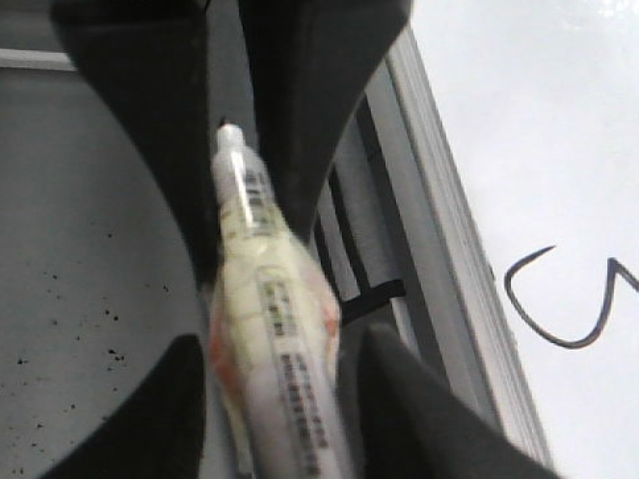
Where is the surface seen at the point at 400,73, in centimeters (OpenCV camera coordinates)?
(4.8, -9.8, 37.9)

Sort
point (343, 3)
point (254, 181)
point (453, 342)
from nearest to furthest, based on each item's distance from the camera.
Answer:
point (343, 3) < point (254, 181) < point (453, 342)

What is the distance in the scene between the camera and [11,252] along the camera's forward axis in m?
1.02

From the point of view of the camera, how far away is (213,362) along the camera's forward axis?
0.11 metres

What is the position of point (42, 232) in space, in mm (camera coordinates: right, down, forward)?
(-459, -11, 1056)

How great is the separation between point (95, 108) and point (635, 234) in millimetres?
1053

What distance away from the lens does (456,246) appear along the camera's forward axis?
1.154ft

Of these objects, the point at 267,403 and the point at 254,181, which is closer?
the point at 267,403

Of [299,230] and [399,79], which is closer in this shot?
[299,230]

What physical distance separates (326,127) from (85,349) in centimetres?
99.0

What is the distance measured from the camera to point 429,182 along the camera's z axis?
0.36 metres

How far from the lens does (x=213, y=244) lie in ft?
0.44

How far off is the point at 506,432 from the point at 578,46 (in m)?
0.20

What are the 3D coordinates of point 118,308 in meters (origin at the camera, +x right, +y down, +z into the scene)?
(-0.334, 0.114, 1.067)

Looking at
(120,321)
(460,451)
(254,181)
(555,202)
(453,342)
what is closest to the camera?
(460,451)

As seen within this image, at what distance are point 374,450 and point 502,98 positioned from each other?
0.931 ft

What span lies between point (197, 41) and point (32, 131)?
112.9 centimetres

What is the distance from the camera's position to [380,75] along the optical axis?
0.40m

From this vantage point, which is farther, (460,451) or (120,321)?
(120,321)

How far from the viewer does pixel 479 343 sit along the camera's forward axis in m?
0.34

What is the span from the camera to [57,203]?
1.08 m

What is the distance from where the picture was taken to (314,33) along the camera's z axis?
0.11 meters

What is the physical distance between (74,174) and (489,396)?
37.44 inches
